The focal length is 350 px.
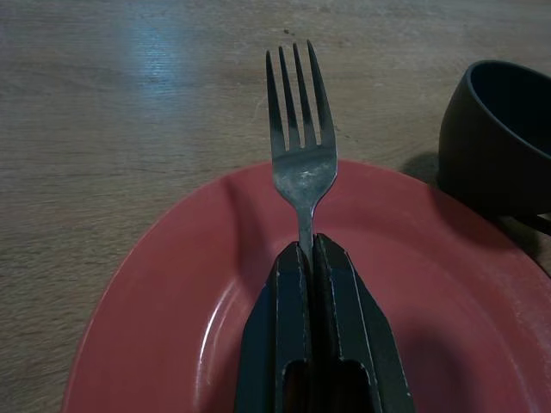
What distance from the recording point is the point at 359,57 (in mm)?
308

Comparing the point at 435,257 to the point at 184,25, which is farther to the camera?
the point at 184,25

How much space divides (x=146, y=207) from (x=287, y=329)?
11.6 centimetres

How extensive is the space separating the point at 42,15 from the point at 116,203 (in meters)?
0.19

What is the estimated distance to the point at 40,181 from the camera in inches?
6.36

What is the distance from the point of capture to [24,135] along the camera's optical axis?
0.585ft

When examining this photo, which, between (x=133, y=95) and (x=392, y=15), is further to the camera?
(x=392, y=15)

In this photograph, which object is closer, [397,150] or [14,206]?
[14,206]

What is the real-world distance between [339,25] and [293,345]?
0.34 m

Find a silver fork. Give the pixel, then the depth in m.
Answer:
[305, 171], 0.121 m

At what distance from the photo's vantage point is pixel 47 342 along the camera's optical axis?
118mm

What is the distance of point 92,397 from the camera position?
0.10 metres

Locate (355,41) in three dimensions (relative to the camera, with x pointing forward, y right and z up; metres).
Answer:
(0.325, 0.070, 0.152)

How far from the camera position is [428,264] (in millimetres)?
167

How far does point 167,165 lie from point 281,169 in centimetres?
8.4

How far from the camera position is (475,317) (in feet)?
0.50

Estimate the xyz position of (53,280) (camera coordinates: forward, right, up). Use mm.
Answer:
(133, -85, -28)

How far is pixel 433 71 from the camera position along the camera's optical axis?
32.2cm
